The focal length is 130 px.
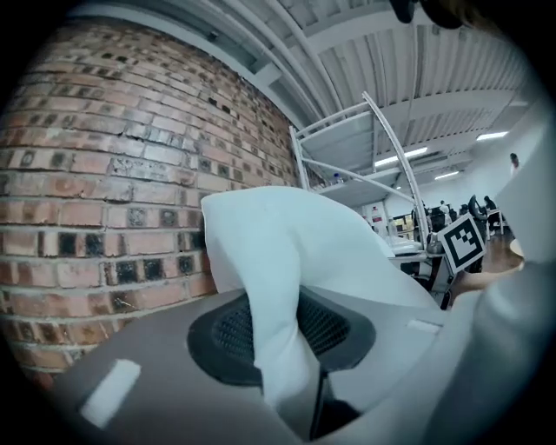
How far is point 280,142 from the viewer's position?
0.856 m

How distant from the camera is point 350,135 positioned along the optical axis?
0.806 meters

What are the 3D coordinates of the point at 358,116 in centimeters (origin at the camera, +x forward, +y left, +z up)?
(62.9, -52.1, 67.7)

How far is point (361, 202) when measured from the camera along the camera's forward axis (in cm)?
123.4

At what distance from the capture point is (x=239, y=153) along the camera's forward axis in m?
0.517

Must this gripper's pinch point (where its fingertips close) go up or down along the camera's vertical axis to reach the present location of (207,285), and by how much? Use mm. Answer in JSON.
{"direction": "down", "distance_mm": 123}

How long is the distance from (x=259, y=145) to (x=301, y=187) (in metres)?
0.448

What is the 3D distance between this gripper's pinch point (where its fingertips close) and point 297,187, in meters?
0.854

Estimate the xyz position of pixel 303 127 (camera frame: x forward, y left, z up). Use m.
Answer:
(1.513, -0.348, 1.263)

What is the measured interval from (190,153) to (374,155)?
1.478 metres

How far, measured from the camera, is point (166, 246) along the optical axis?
0.258 m

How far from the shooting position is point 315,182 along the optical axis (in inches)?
50.54

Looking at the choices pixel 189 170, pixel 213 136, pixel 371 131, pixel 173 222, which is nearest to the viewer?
pixel 173 222

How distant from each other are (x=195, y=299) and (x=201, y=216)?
8.95 inches

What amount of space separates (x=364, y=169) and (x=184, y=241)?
180.7 cm

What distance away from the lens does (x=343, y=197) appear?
959 mm

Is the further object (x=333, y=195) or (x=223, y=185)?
(x=333, y=195)

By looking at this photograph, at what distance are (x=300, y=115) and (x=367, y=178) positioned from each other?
1.603 m

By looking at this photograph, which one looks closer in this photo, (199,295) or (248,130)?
(199,295)

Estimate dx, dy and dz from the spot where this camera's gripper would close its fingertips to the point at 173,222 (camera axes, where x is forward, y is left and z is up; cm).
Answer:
(17.1, 27.3, 5.0)

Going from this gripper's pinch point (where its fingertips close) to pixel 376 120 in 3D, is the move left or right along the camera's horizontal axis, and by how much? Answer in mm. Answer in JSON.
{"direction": "right", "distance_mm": 642}

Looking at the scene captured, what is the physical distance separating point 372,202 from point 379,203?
3.09 inches

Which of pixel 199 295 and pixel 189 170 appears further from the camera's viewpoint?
pixel 189 170

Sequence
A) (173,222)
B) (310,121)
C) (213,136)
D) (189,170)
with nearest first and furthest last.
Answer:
(173,222) → (189,170) → (213,136) → (310,121)

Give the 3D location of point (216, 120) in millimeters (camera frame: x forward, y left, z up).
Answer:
(443, 257, 429)

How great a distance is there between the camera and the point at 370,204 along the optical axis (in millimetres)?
1281

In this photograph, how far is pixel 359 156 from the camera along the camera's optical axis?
108.6cm
